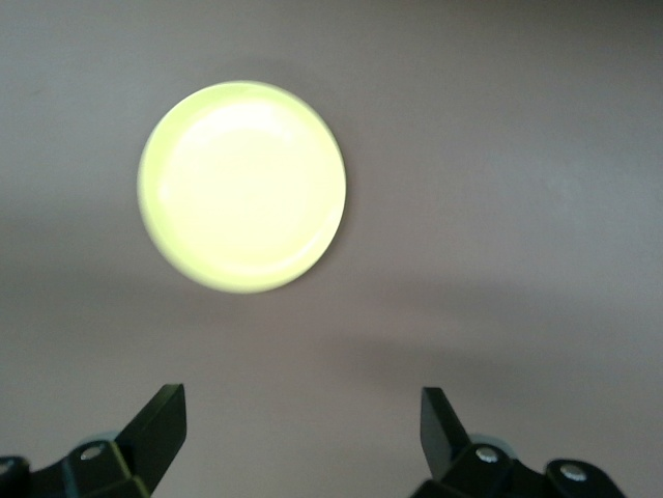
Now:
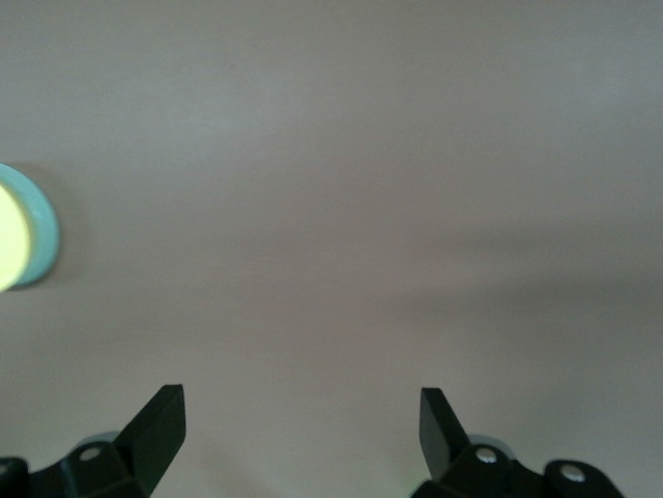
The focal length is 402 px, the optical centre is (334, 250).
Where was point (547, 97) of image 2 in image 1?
[423, 255]
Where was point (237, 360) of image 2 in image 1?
out of view
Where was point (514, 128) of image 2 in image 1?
[376, 280]
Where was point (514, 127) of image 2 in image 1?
[376, 279]
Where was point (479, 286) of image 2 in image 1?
[291, 460]
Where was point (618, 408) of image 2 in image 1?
out of view
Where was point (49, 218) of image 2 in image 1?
out of view
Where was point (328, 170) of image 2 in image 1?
[132, 263]
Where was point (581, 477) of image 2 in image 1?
on the gripper
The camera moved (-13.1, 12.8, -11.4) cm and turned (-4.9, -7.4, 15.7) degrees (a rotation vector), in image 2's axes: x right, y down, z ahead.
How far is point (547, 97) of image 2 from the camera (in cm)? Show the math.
In image 1: (423, 255)
Lens distortion: small
Corrected for the turn = (423, 255) rotated by (4.9, 7.4, -15.7) degrees = (473, 188)
Parallax in y = 188 - 97 = 91 px
Pixels from centre = 188 - 250 = -62 px
Depth = (focal length · move down - pixels from centre · move ahead) / parallax = (402 · 12.8 - (-62) · (-11.4)) / 91 = (5145.6 - 706.8) / 91 = 4438.8 / 91 = 48.8 cm
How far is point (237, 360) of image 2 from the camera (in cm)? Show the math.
In image 1: out of view, so can't triangulate
Estimated depth ≈ 59.6 cm
